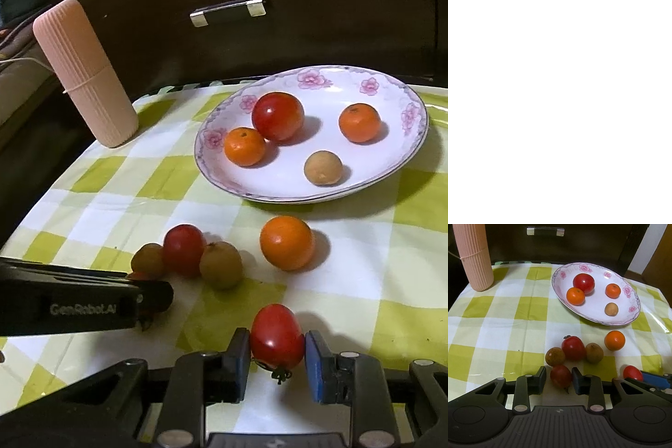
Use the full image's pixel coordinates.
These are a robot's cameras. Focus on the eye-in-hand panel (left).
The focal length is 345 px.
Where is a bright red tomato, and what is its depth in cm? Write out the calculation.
Location: (277, 336)
Endpoints: (254, 319), (300, 361)
Apparent size = √((300 − 254)² + (361 − 319)²) = 62 px
Actual size ≈ 2.7 cm
Distance = focal length × actual size ÷ apparent size = 345 × 2.7 ÷ 62 = 15.0 cm
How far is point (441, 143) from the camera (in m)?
0.24
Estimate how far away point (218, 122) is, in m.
0.29
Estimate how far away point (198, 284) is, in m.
0.23
